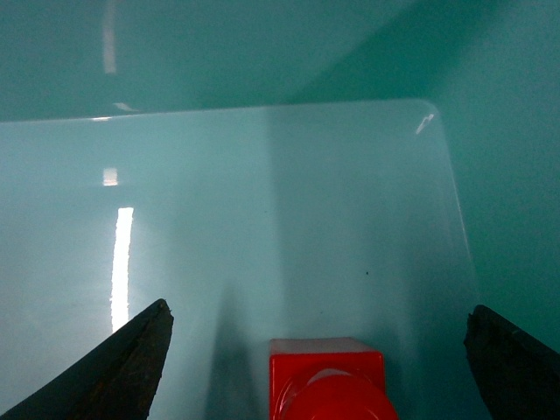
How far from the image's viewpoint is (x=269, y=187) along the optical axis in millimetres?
136

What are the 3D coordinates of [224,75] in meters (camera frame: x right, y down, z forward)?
(-0.021, -0.050, 0.123)

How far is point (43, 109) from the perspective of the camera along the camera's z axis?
5.26 inches

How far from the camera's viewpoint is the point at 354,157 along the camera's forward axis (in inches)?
5.48

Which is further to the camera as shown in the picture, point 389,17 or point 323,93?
point 323,93

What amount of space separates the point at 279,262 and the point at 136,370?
6.5cm

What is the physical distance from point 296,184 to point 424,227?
0.052m

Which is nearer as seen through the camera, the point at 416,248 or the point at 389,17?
the point at 389,17

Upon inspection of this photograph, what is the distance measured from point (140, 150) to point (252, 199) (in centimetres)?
4.9

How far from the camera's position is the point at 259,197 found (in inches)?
5.33

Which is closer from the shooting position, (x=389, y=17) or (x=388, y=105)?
(x=389, y=17)

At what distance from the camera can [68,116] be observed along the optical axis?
139 mm

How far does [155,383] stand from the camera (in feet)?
0.287

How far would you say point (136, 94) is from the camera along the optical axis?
0.129 meters

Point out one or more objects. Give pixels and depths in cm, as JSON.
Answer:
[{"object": "red block", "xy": [325, 379], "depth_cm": 7.7}]

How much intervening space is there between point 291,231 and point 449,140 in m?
0.074

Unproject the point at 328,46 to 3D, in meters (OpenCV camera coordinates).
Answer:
(0.014, -0.056, 0.113)

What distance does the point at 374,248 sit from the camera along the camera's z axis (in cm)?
13.2
